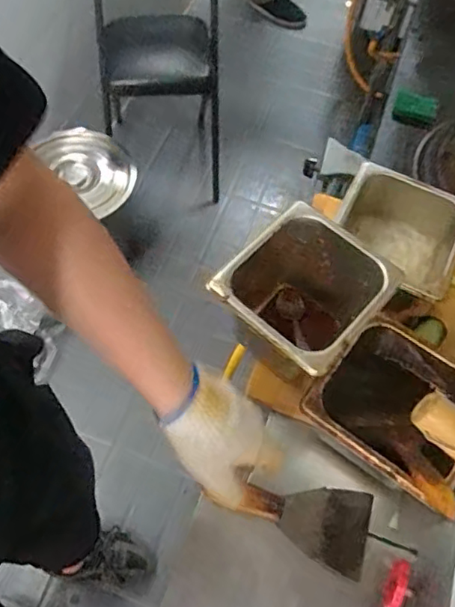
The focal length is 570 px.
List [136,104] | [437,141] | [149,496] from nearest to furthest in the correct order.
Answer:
[437,141] < [149,496] < [136,104]

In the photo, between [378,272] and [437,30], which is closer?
[378,272]

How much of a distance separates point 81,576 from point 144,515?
19.4cm

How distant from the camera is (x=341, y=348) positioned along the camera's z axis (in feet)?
1.99

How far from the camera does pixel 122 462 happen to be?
1437 millimetres

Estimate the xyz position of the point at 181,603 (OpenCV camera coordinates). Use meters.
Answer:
(-0.051, 0.326, 0.634)

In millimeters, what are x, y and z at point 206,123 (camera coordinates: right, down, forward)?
(-66, -571, 1798)

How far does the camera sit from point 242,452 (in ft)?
1.78

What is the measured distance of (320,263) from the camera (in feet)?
2.34

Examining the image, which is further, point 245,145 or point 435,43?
point 245,145

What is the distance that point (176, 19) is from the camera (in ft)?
5.04

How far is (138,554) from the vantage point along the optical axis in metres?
1.28

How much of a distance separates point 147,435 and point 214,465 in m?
1.01

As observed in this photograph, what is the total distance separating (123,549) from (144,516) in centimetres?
11.2

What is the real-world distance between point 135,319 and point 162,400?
0.08 m

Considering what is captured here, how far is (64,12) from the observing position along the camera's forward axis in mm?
1562

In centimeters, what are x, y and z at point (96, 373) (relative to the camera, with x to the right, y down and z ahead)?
(-34.2, 18.1, 149.5)

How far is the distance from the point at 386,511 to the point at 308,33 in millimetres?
1905

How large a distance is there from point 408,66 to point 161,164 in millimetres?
876

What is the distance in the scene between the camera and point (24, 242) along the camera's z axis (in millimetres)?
460

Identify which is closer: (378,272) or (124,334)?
(124,334)

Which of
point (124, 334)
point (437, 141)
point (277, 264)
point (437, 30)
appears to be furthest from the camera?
point (437, 30)

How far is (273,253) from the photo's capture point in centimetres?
74.7
